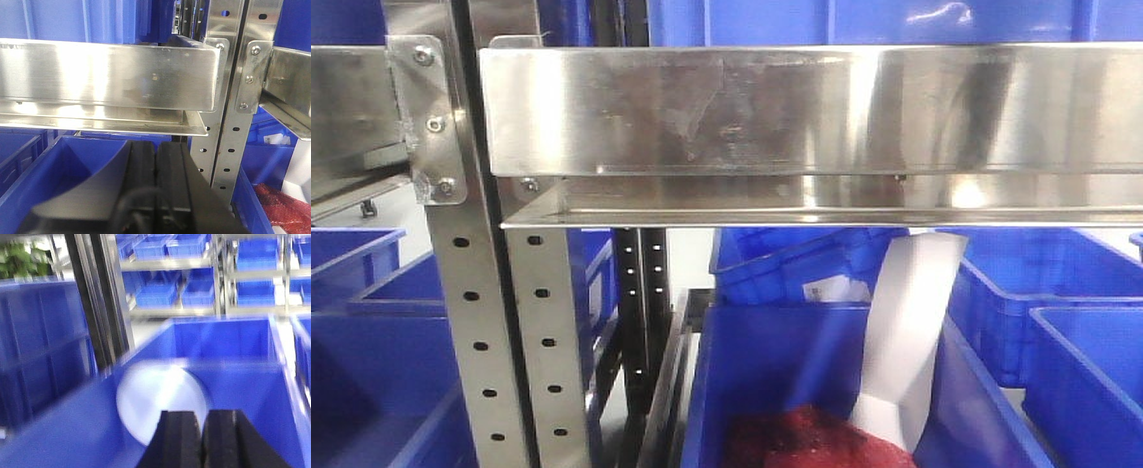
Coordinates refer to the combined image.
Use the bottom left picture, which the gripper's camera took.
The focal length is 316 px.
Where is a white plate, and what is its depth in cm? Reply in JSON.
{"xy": [162, 399], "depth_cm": 59.5}
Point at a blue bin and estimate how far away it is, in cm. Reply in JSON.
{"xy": [243, 388], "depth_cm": 59.3}
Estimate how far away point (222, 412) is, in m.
0.110
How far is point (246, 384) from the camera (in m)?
0.590
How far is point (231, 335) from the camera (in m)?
1.017
